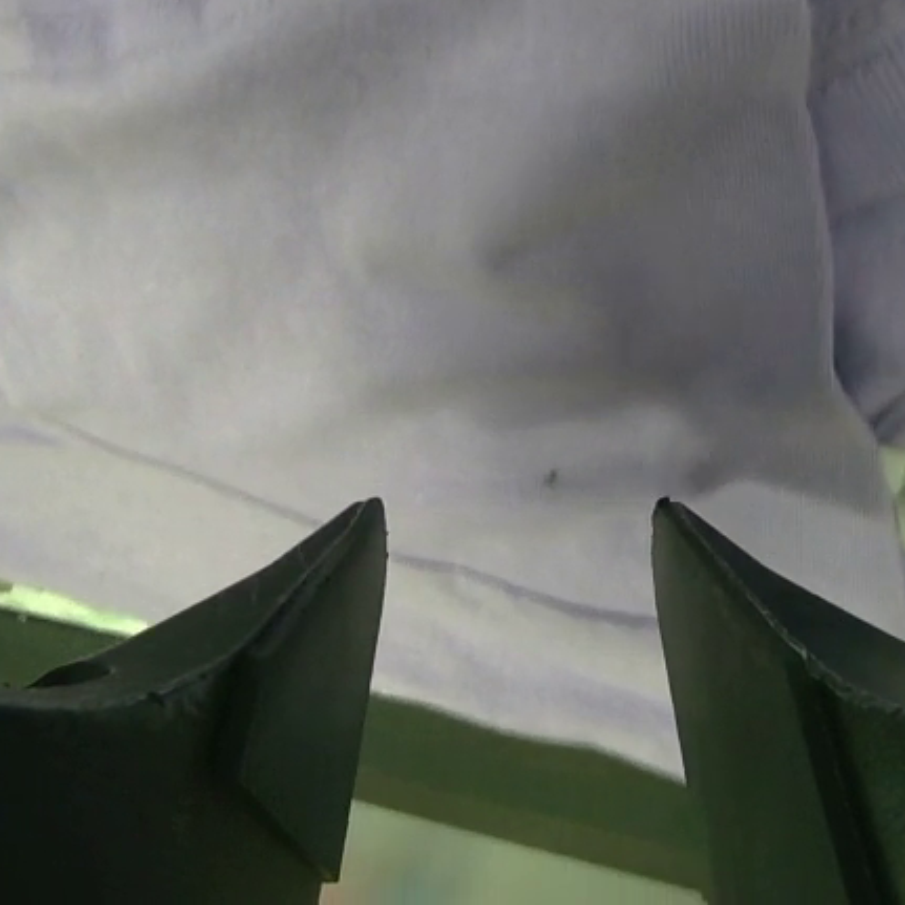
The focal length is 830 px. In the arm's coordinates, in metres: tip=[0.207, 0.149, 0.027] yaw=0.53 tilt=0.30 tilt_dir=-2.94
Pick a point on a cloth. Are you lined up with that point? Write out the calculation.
Cloth: at (519, 221)
Spot straight below the gripper: (551, 425)
Gap right in the image ≈ -0.005 m
Gap up in the image ≈ 0.049 m
Image right, in the arm's axes = (cos(yaw), sin(yaw)) = (cos(0.53), sin(0.53)) = (0.863, 0.506)
Image up, in the arm's axes = (-sin(yaw), cos(yaw)) = (-0.506, 0.863)
Move = gap right · image right + gap up · image up = -0.005 · (0.863, 0.506) + 0.049 · (-0.506, 0.863) = (-0.029, 0.040) m
New position = tip + move = (0.207, 0.149) + (-0.029, 0.040) = (0.178, 0.189) m
Length of the move = √((-0.029)² + 0.040²) = 0.049 m
Lined up (within 0.02 m)? 0.049 ≥ 0.02, so no
